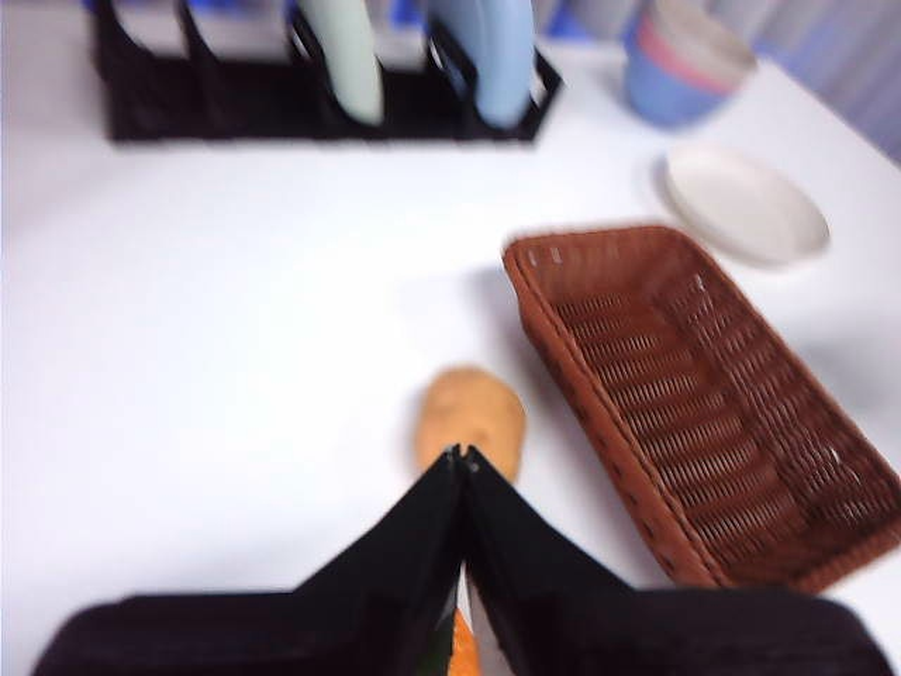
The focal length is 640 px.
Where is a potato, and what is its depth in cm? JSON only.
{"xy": [472, 414], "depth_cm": 35.3}
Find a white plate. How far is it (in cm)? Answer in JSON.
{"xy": [744, 204], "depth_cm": 72.2}
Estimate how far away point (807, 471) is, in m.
0.444
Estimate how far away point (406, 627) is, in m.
0.074
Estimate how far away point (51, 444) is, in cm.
34.3
